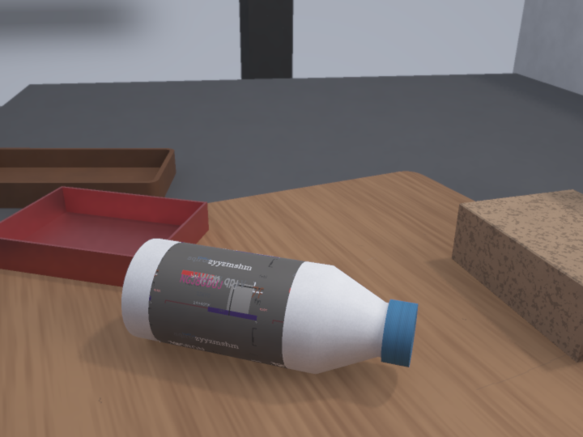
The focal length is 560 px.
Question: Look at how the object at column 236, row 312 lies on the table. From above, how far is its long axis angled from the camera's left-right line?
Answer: 17 deg

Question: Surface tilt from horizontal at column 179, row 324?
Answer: 90 deg

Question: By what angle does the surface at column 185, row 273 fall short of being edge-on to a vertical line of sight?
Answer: 56 deg

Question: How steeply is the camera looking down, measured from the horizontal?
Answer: 24 deg

